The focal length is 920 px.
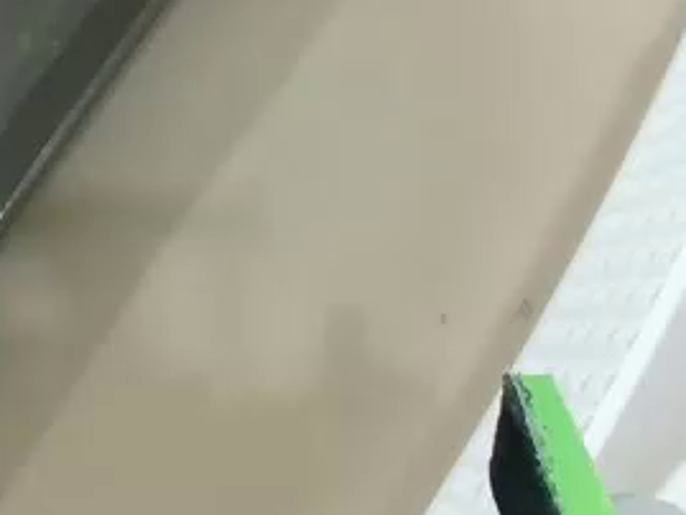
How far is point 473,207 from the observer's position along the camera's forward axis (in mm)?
261

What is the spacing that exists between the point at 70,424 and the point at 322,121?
0.351ft

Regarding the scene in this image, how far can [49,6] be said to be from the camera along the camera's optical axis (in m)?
0.231

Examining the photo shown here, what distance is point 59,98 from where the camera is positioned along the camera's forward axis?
231mm

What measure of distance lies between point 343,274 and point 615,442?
0.102 metres

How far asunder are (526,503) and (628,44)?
198mm

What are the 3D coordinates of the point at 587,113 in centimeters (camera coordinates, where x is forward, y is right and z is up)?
(27.3, 7.5, 4.3)

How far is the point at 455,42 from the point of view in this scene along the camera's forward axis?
0.266 metres

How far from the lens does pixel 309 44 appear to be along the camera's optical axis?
10.02 inches

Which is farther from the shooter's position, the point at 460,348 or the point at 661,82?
the point at 661,82

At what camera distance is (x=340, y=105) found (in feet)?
0.839

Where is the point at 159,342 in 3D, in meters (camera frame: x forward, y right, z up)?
(0.240, -0.048, -0.023)

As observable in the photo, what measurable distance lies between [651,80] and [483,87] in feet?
0.199

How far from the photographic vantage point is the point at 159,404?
0.239 meters

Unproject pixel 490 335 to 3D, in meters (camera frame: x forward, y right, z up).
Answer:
(0.261, 0.042, -0.022)

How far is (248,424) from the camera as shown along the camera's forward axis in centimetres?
24.5

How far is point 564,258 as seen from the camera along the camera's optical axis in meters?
0.269

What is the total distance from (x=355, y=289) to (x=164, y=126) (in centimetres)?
6.8

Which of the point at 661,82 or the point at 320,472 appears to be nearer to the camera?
the point at 320,472
